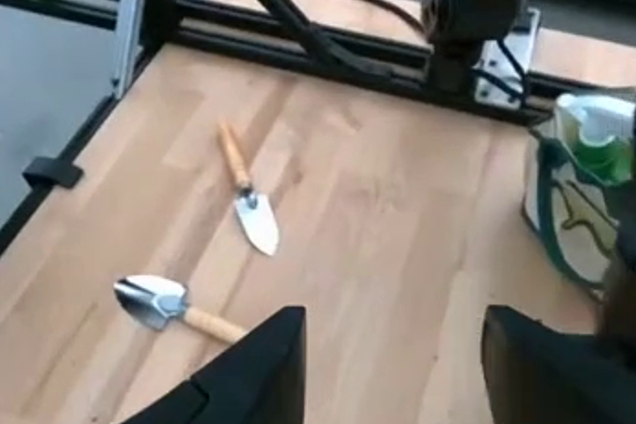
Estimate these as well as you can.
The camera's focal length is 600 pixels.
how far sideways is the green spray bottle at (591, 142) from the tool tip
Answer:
right 19.5 centimetres
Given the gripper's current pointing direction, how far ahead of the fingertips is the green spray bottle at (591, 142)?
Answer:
37.2 centimetres
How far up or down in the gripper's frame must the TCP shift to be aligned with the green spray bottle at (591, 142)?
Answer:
down 4.5 centimetres
